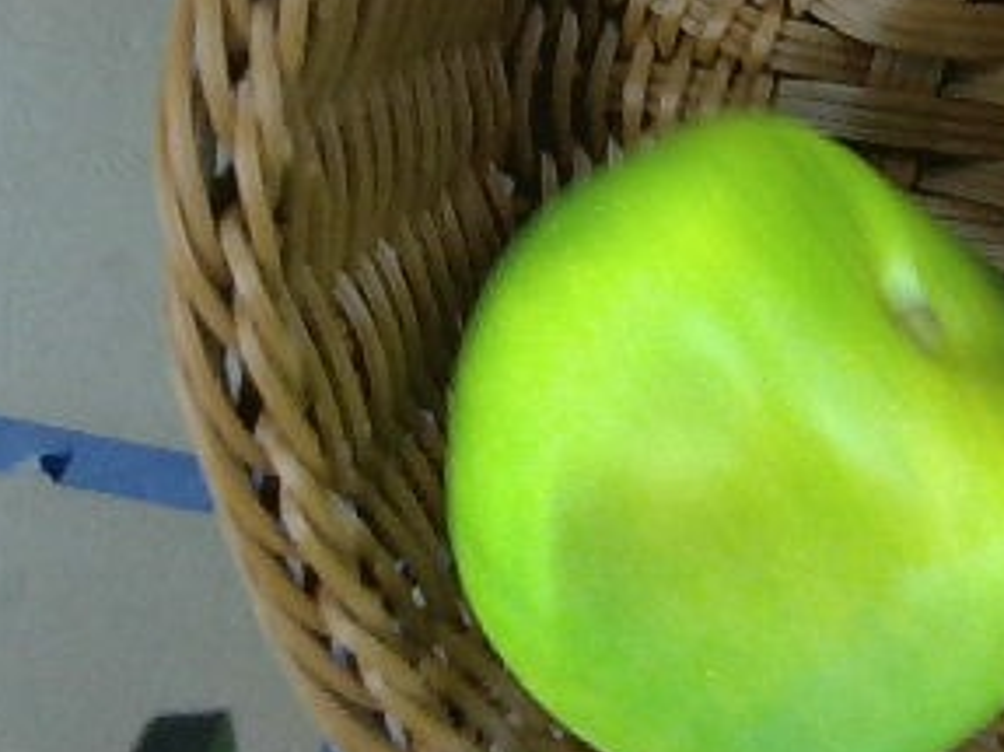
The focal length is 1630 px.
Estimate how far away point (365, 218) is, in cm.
21.7
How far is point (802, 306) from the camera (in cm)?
19.2
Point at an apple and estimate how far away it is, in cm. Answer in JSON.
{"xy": [778, 487], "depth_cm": 18.9}
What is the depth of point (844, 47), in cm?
24.6
